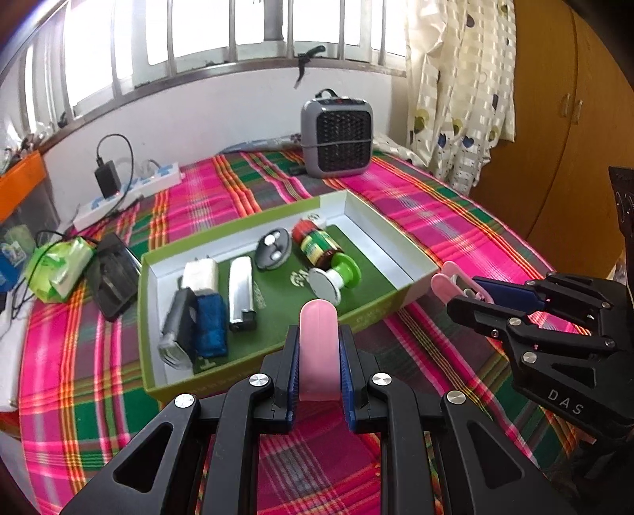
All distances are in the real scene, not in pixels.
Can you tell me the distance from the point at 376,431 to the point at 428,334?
0.140m

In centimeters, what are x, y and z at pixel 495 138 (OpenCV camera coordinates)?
(67.8, -49.7, 63.6)

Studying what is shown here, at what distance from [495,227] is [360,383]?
35.3cm

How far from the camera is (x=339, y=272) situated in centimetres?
19.5

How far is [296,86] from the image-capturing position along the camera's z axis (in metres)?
0.465

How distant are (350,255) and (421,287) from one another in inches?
3.21

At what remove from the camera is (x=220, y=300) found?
19.0cm

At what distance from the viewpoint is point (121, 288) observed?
0.660 ft

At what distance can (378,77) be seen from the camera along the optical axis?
51.4 cm

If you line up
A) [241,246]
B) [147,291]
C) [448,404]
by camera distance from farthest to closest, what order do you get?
[241,246] → [147,291] → [448,404]

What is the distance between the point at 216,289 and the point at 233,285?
0.016 m

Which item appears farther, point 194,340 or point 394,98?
point 394,98

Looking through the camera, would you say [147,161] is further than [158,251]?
Yes

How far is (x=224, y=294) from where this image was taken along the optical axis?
0.684 ft

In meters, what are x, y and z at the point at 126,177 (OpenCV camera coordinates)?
(-0.444, -0.215, 0.415)

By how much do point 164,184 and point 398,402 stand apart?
1.574ft

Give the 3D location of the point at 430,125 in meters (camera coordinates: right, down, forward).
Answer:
(0.298, -0.374, 0.503)

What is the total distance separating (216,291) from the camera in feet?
0.647

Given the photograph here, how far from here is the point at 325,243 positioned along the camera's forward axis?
21.1 cm

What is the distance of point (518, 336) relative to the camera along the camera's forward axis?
3.29 inches

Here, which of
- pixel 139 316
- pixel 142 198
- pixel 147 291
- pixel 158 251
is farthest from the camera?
pixel 142 198

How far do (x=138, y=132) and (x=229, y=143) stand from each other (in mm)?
227

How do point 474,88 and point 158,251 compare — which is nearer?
point 158,251
